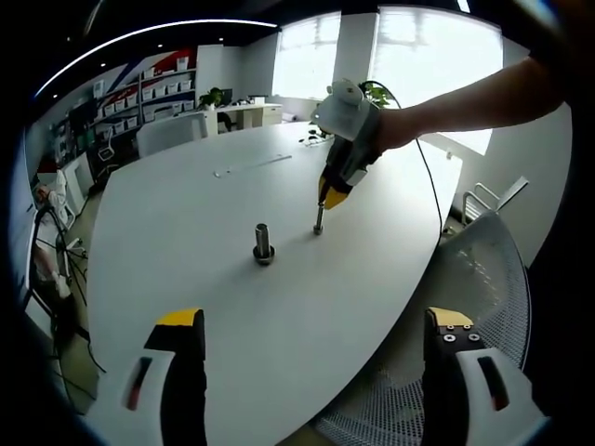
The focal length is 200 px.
Tell me which of the spot at pixel (x=267, y=271) and the small bolt at (x=318, y=219) is more distant from the lens. Use a full sentence.
Answer: Comparing the spot at pixel (x=267, y=271) with the small bolt at (x=318, y=219), the object at greater depth is the small bolt at (x=318, y=219).
Find the depth of the spot at pixel (x=275, y=279). Measure in m. Use a full sentence.
Answer: The camera is separated from the spot at pixel (x=275, y=279) by 0.283 m.
I want to know how far the spot at pixel (x=339, y=304) is from the camera. Measure in m. Use a full sentence.
Answer: The range from the camera to the spot at pixel (x=339, y=304) is 0.258 m.
depth from camera for the spot at pixel (x=351, y=151)
Measure in m. Use a full sentence.
Answer: Measured from the camera, the spot at pixel (x=351, y=151) is 0.261 m away.
how far away is the spot at pixel (x=406, y=73) from the camera in this shot
Measure in m. Use a full sentence.
Answer: Judging by eye, the spot at pixel (x=406, y=73) is 1.780 m from the camera.
